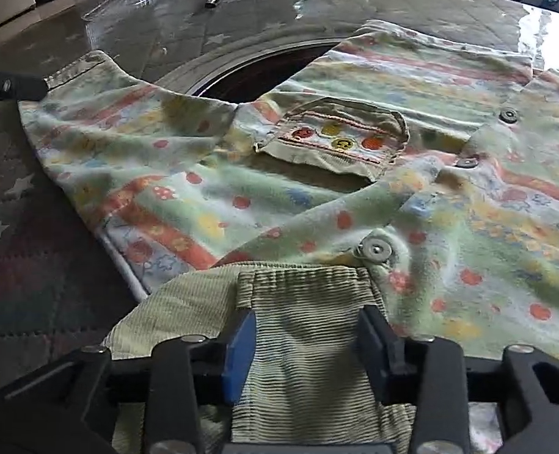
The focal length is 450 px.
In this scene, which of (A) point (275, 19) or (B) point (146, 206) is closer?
(B) point (146, 206)

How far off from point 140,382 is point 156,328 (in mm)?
57

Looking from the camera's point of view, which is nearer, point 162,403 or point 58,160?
point 162,403

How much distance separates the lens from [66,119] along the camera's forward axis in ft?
1.102

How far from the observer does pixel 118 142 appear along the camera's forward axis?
295mm

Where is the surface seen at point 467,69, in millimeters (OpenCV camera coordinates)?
(150, -126, 326)

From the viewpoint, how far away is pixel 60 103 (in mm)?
359

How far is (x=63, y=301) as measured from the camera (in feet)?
0.662

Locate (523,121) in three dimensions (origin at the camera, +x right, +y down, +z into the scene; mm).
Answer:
(161, -69, 263)

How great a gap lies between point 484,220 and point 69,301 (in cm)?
20.3

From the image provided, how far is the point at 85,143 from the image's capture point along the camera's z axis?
11.86 inches

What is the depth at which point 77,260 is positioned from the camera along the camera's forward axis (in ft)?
0.725

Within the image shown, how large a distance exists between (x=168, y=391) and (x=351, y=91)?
282mm

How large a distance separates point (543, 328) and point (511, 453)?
125 mm

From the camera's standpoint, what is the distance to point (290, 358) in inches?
5.47

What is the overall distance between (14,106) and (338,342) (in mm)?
397

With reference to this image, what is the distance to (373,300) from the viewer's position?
15.6cm

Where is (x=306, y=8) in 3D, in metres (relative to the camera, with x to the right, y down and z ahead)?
(0.028, -0.241, 0.459)

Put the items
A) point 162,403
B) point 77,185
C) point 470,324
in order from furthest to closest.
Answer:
point 77,185 > point 470,324 > point 162,403

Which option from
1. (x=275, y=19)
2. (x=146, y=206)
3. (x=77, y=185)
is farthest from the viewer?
(x=275, y=19)

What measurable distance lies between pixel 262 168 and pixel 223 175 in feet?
0.074

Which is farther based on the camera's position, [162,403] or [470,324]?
[470,324]

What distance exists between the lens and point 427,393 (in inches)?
2.84
